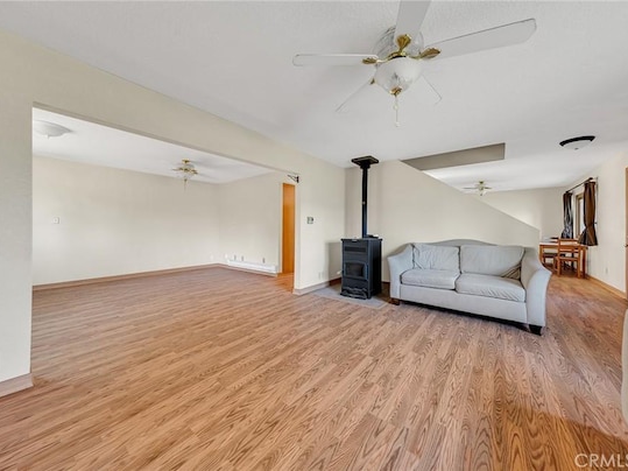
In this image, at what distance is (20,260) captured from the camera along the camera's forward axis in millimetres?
1657

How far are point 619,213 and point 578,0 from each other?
4.52 metres

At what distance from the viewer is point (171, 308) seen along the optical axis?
134 inches

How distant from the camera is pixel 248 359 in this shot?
6.90 ft

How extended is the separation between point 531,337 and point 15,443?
4.01 meters

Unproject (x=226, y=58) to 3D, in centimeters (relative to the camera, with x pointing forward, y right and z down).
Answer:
(184, -65, -132)

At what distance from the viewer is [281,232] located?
232 inches

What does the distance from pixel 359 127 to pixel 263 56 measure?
1562 millimetres

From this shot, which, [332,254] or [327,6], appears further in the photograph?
[332,254]

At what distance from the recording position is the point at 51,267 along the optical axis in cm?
440

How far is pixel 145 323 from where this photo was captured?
2854mm

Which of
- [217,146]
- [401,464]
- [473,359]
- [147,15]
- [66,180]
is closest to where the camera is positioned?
[401,464]

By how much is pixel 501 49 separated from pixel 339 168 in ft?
11.1

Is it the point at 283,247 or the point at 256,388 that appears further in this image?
the point at 283,247

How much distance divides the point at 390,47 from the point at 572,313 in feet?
13.3

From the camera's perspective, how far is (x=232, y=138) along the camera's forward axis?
2.95m

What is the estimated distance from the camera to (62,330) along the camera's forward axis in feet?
8.62

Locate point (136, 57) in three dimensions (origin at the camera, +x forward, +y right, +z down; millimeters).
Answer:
(1843, -1326, -1330)

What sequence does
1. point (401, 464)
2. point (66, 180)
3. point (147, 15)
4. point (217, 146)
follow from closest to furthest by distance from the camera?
1. point (401, 464)
2. point (147, 15)
3. point (217, 146)
4. point (66, 180)

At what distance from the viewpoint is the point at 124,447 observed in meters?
1.26

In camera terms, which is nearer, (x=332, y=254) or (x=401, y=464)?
(x=401, y=464)

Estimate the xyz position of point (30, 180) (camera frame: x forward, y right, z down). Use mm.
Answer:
(1685, -1943, -381)

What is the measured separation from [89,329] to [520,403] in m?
3.91
